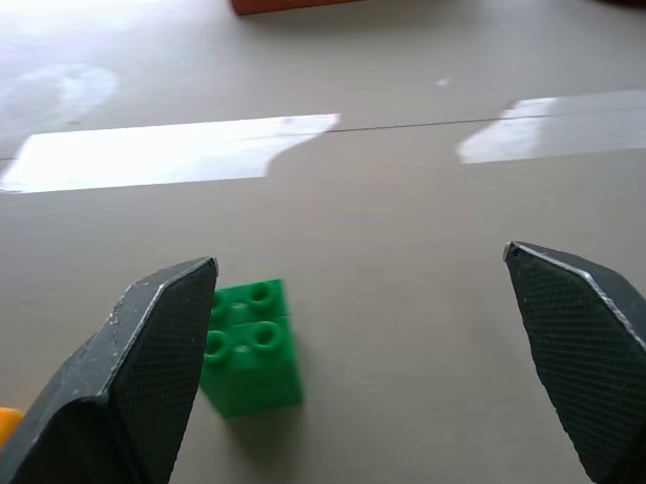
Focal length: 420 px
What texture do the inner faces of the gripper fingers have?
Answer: A fine ridged grid
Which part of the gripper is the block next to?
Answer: The block is next to the left gripper finger.
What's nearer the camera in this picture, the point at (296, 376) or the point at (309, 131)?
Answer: Pretty sure it's the point at (296, 376).
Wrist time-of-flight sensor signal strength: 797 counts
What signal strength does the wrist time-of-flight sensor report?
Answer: The sensor reports a signal strength of 797 counts.
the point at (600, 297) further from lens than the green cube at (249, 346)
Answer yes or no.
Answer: No.
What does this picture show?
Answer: A green toy brick with studs sits on a light greyish surface between two dark gripper fingers, with bright reflections behind it.
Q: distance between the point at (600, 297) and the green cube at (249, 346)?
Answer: My estimate is 0.090 meters.
